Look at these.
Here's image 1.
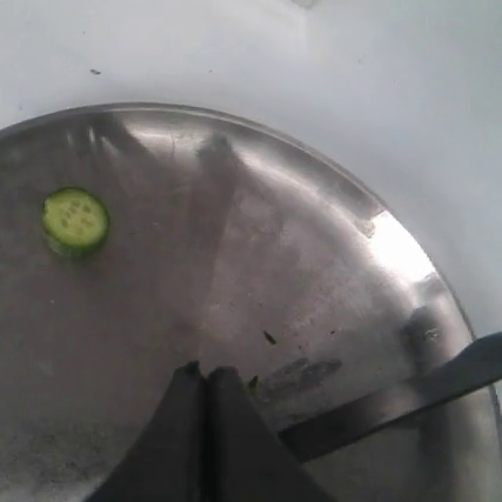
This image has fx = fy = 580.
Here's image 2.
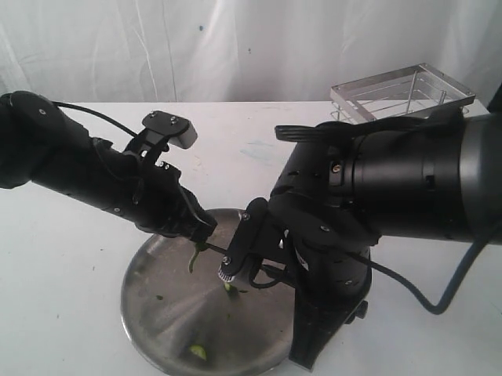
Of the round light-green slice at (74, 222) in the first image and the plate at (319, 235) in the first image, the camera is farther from the plate.
